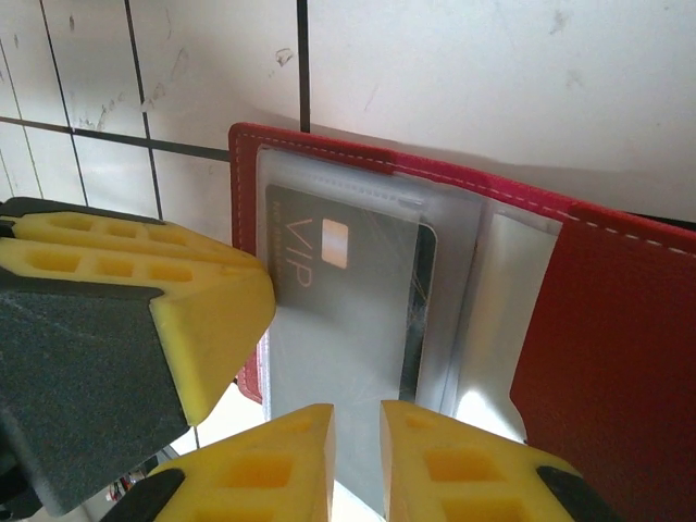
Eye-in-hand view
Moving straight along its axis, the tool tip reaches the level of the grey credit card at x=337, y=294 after 3 centimetres.
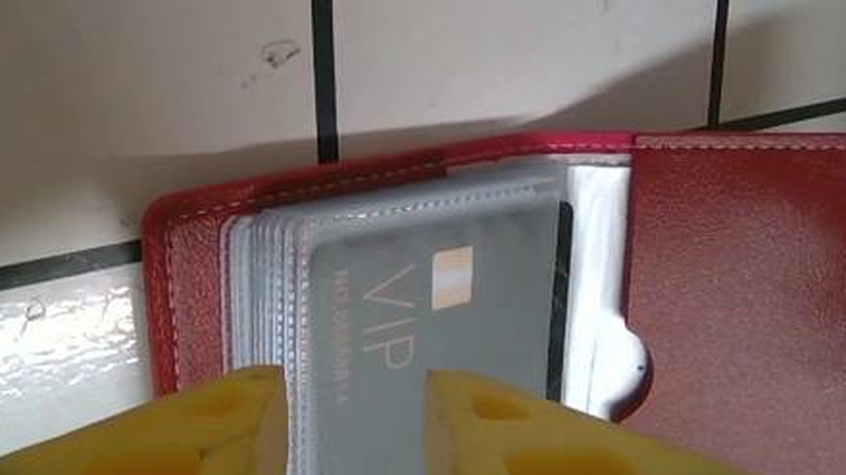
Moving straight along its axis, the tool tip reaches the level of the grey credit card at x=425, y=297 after 4 centimetres.
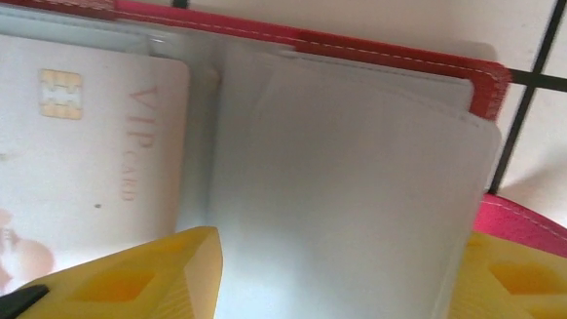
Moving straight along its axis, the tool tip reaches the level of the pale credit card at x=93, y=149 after 1 centimetre.
